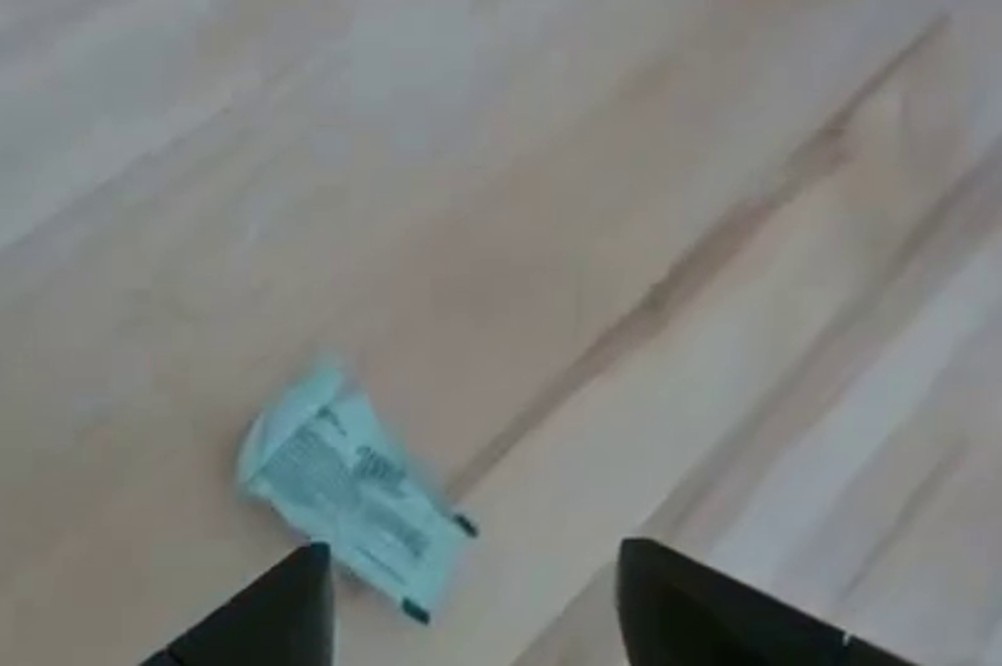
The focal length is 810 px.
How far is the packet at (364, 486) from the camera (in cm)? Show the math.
True span ≈ 5.6 cm
Edges: (266, 410), (457, 557)
Span in the image = √((457 − 266)² + (557 − 410)²) = 241 px
Depth = focal length × true span / span in the image = 810 × 5.6 / 241 = 18.8 cm
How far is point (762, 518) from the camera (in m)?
0.23
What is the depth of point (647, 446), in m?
0.21
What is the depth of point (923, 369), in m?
0.26
